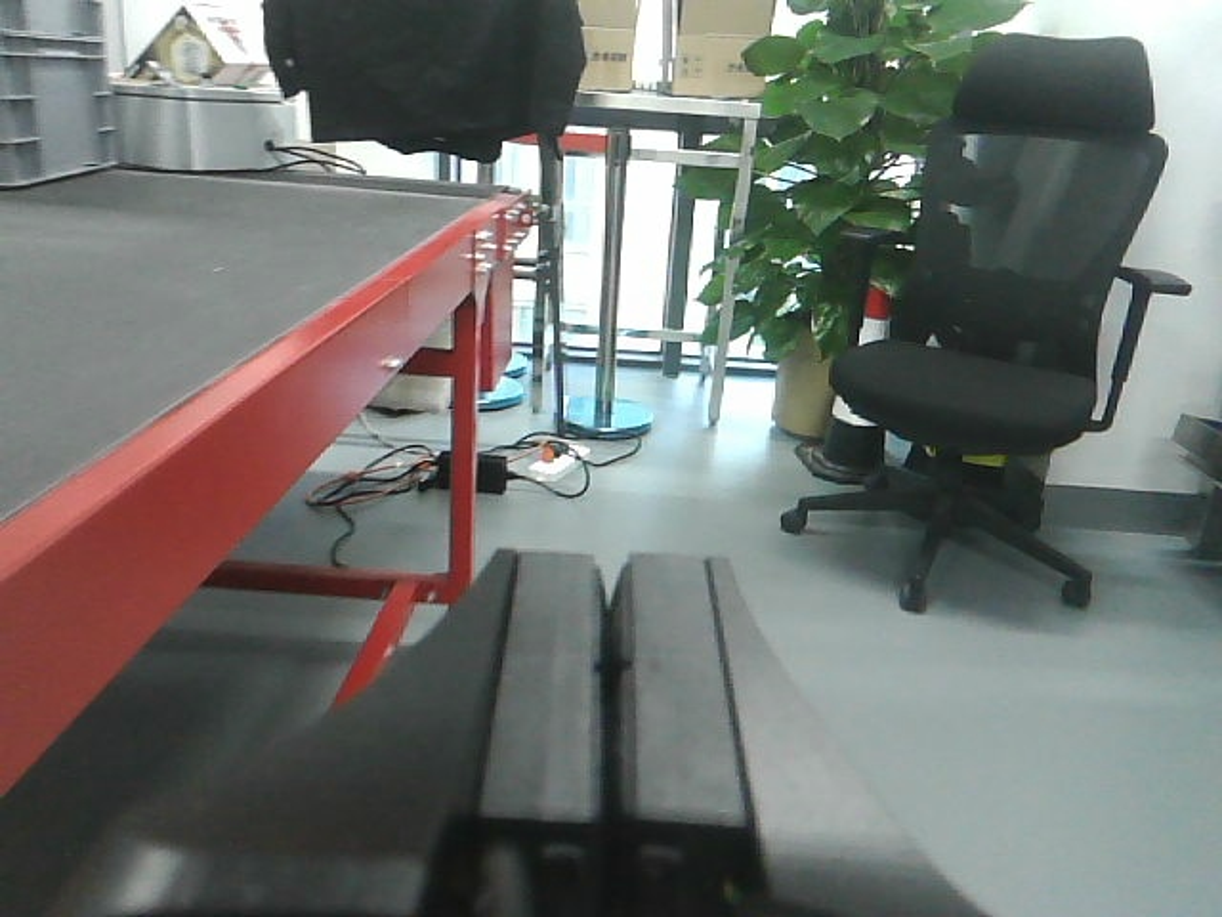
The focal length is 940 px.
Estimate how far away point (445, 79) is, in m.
1.68
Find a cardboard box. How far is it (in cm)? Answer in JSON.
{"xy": [608, 46], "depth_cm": 258.0}
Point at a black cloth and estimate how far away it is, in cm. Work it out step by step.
Location: (455, 77)
Endpoints: (279, 81), (577, 81)
Apparent size = 577 - 279 = 298 px
Actual size ≈ 55.2 cm
Distance from the camera = focal length · actual size / apparent size = 940 · 55.2 / 298 = 174.1 cm
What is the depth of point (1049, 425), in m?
1.74
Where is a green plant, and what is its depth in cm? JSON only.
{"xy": [863, 81], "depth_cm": 260.5}
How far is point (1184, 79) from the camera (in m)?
2.04
